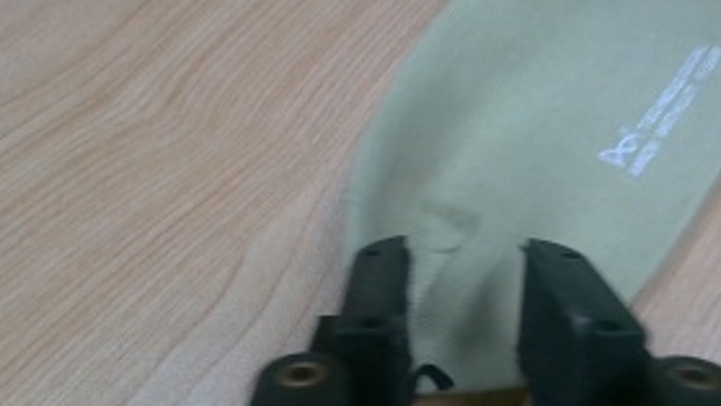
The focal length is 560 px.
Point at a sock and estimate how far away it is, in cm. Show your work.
Pixel: (585, 73)
Opposite edges: (453, 3), (704, 198)
Apparent size = √((704 - 453)² + (198 - 3)²) = 318 px
Real size ≈ 7.4 cm
Distance from the camera = focal length × real size / apparent size = 560 × 7.4 / 318 = 13.0 cm
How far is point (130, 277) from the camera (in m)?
0.125
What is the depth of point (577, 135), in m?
0.118
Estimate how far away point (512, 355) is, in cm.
9.8
